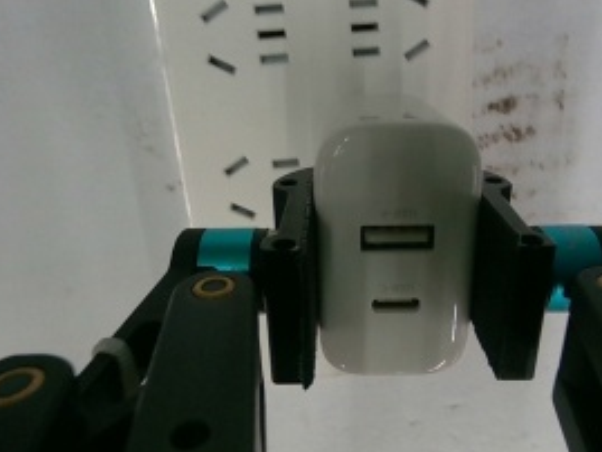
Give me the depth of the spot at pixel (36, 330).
The distance between the lens and the spot at pixel (36, 330) is 7.5 in.

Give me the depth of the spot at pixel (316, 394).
The distance between the lens and the spot at pixel (316, 394) is 8.0 in.

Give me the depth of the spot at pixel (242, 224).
The distance between the lens and the spot at pixel (242, 224) is 5.8 in.

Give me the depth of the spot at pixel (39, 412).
The distance between the lens and the spot at pixel (39, 412) is 2.1 in.

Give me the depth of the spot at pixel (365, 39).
The distance between the lens and the spot at pixel (365, 39) is 5.1 in.

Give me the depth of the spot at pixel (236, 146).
The distance between the lens and the spot at pixel (236, 146) is 5.5 in.

